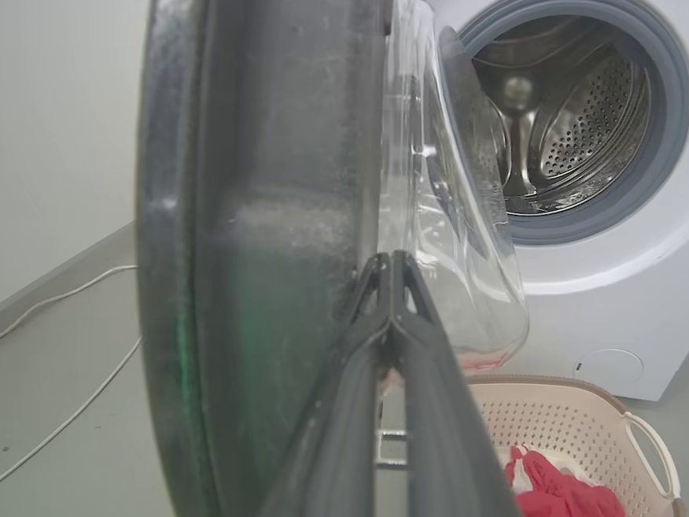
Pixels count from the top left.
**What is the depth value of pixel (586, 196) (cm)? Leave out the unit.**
53.7

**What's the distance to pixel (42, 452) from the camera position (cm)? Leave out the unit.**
68.8

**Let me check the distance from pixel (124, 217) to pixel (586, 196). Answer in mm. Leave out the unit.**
1156

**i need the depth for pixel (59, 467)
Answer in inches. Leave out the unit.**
26.2

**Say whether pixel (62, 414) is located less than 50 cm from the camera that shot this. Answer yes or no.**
no

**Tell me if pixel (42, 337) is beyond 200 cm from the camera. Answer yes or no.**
no

